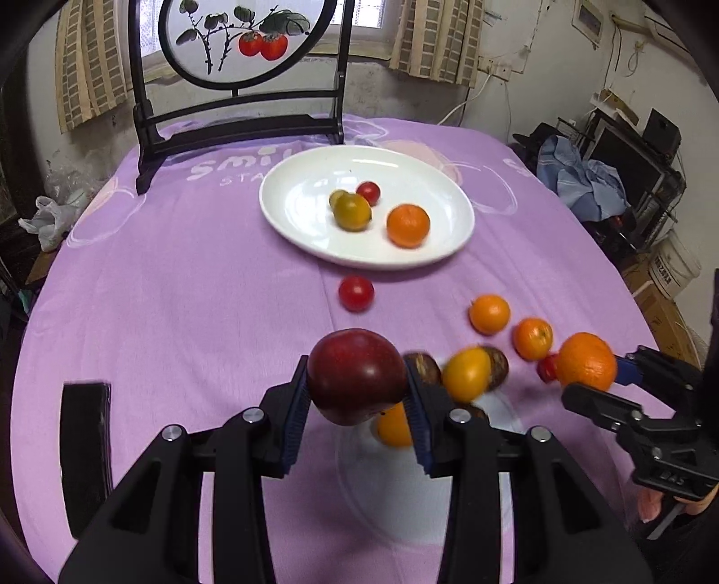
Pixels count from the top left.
Q: At what distance from the camera does the white plate located at (295, 191) appear?
A) 0.50 meters B) 0.33 meters C) 0.22 meters
A: B)
Q: How broad is the red cherry tomato located at (355, 289)? No need to be exact.
A: 0.03 meters
Q: Tell me the distance between the red cherry tomato located at (355, 289) and the small yellow fruit located at (468, 372).
A) 0.27 meters B) 0.11 meters C) 0.43 meters D) 0.17 meters
A: B)
Q: What's the z-distance of the small yellow fruit located at (468, 372) from the camera?
A) 0.17 meters B) 0.50 meters C) 0.35 meters D) 0.25 meters
A: A)
